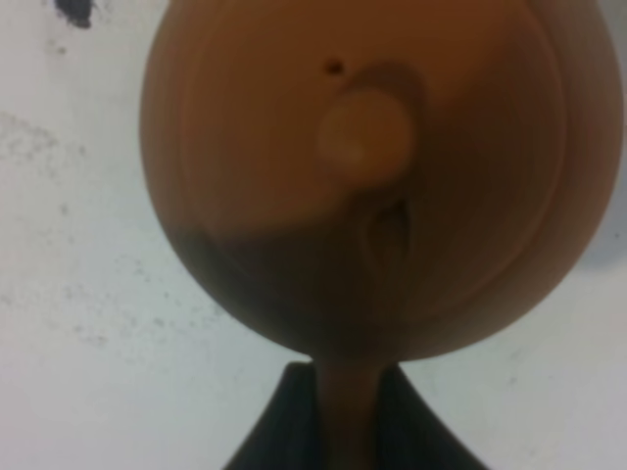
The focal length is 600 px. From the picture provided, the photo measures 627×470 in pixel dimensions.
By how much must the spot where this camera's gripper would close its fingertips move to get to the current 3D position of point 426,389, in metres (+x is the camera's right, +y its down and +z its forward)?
(0.032, 0.018, 0.067)

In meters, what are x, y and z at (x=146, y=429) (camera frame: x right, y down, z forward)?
(-0.058, 0.066, 0.206)

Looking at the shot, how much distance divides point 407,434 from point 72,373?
15.1 centimetres

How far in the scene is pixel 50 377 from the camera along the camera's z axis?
20.5cm

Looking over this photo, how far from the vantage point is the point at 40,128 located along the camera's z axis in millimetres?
177

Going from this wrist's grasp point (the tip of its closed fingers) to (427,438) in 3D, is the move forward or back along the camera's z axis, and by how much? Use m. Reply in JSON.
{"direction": "back", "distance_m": 0.034}

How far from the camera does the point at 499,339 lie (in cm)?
17.9

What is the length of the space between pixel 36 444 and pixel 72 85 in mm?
129

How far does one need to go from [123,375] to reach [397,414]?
0.13 metres

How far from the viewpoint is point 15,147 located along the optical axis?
0.18 m

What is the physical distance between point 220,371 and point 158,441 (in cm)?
3.7

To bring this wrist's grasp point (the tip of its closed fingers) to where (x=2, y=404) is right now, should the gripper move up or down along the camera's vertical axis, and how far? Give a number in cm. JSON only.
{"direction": "down", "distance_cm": 3.0}

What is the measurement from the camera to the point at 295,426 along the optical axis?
0.09m

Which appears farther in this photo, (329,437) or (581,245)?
(581,245)

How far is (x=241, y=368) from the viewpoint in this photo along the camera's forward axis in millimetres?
194

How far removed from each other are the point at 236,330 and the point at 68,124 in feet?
0.26

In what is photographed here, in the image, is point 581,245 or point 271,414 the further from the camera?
point 581,245

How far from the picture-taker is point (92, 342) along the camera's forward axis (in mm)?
198

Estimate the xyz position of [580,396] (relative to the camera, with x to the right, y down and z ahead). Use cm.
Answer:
(8.0, 4.8, 18.1)

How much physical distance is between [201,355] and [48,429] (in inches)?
2.62

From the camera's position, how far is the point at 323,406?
0.11 m

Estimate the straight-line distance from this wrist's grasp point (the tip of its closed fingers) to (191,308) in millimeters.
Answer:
81

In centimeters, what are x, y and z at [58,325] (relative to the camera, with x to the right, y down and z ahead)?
(-8.4, 2.9, 19.8)

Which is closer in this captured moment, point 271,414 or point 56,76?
point 271,414

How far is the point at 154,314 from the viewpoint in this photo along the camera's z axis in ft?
0.63
